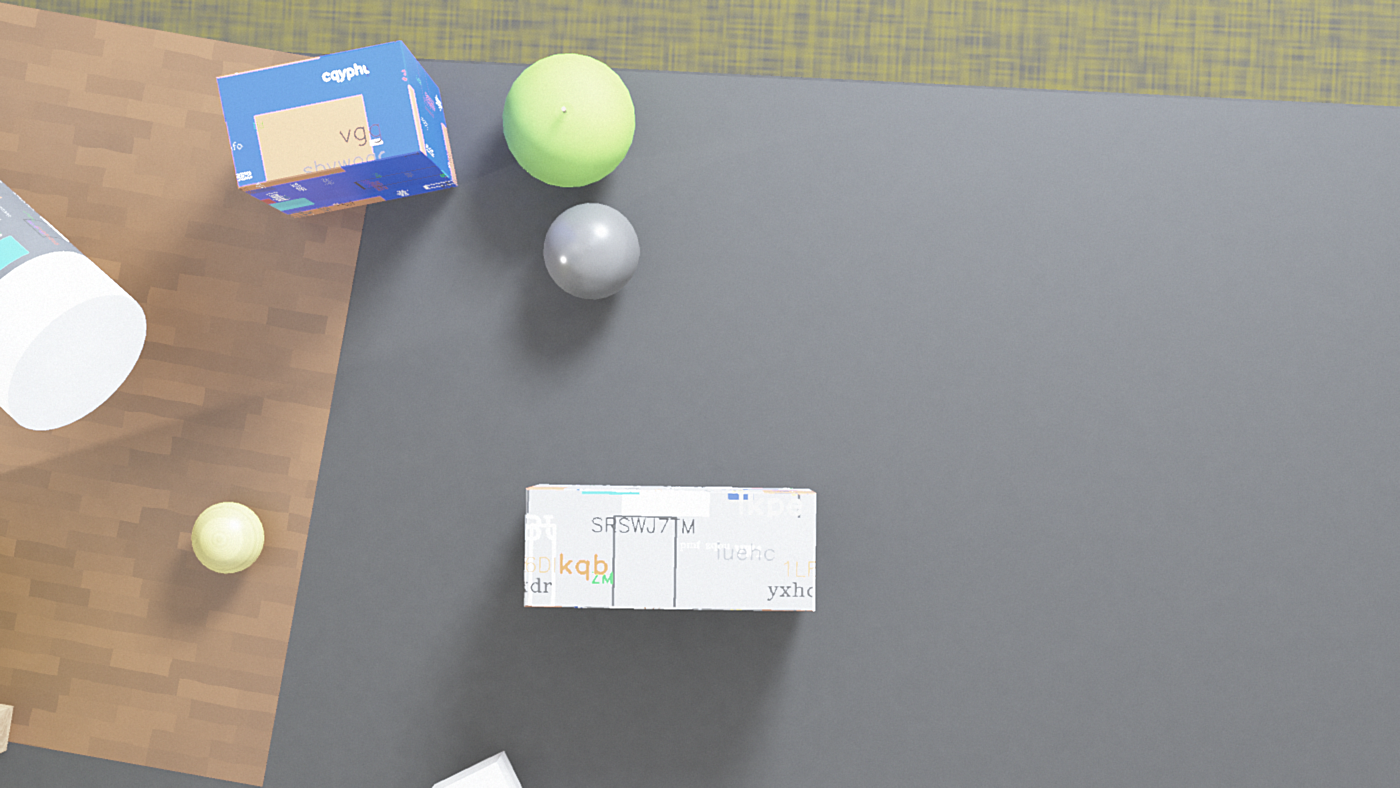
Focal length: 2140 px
- How wide do my fingers need to spread to hold the box @ (670,547)? I need it in m.
- 0.07 m
- Tell me the actual length of the box @ (670,547). I need it in m.
- 0.16 m
- What's the distance from my viewpoint to the box @ (670,547)? I need it in m.
- 1.22 m
- To grasp the ball @ (591,251), what opening width is needed? I need it in m.
- 0.06 m
